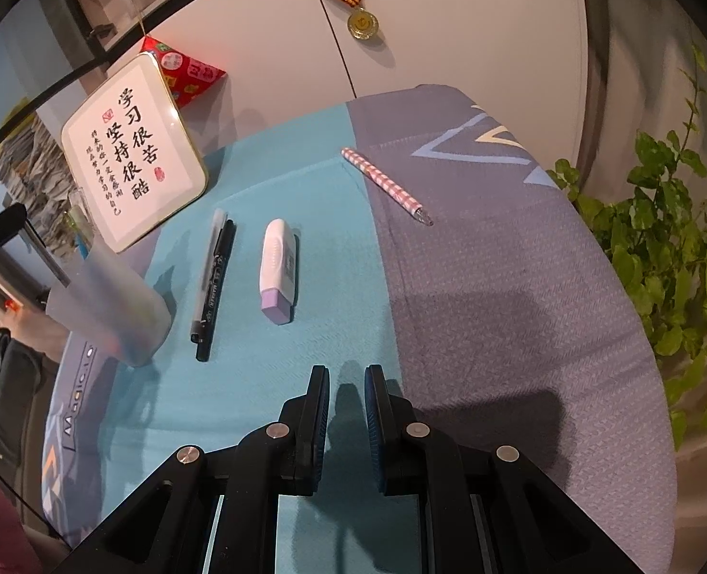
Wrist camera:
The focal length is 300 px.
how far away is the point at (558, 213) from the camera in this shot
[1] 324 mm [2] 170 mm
2
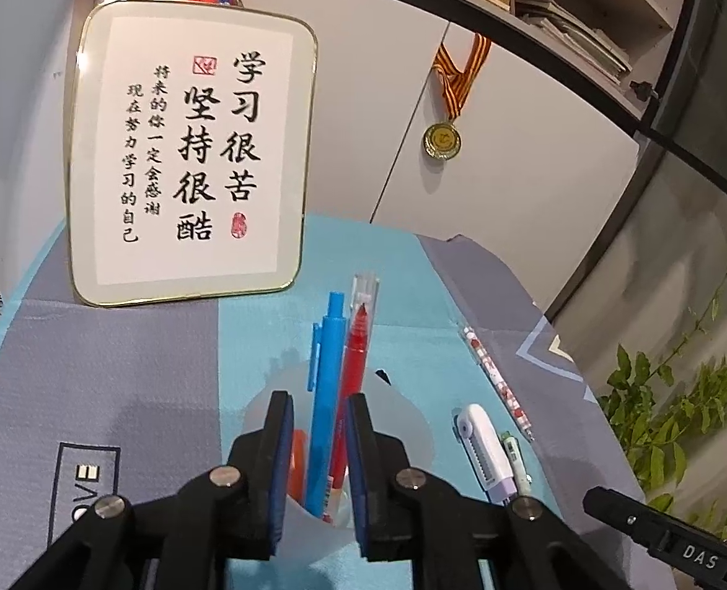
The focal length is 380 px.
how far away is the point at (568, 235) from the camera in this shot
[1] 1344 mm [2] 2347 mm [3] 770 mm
3
